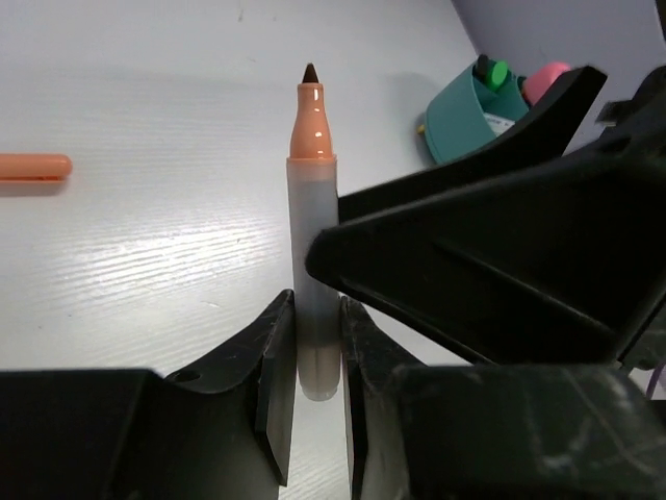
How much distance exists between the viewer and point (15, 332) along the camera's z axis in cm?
22.7

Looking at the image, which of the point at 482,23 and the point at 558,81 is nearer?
the point at 558,81

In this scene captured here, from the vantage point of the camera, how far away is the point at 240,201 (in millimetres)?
338

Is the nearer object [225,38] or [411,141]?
[225,38]

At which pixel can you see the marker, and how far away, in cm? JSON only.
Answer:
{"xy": [310, 240], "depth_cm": 12.2}

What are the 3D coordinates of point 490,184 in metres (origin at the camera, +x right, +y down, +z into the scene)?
(0.040, -0.018, 0.104)

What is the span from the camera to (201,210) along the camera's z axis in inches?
12.41

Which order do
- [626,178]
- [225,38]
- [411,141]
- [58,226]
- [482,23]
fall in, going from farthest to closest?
[482,23]
[411,141]
[225,38]
[58,226]
[626,178]

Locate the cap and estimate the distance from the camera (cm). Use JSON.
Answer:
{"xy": [31, 167], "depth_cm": 24.5}

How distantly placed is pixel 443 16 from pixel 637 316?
28.37 inches

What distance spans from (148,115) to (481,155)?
0.889ft

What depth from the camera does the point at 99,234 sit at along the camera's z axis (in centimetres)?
26.9

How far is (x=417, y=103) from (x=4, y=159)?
451mm

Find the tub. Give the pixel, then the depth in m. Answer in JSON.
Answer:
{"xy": [458, 120], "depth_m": 0.447}

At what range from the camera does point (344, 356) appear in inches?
3.40

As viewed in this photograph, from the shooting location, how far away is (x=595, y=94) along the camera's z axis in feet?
0.484

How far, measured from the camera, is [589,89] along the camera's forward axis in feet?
0.482

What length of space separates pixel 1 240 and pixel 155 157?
114 millimetres

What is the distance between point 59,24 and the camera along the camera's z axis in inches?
11.93

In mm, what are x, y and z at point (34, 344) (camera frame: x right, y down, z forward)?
(-172, 50, 230)
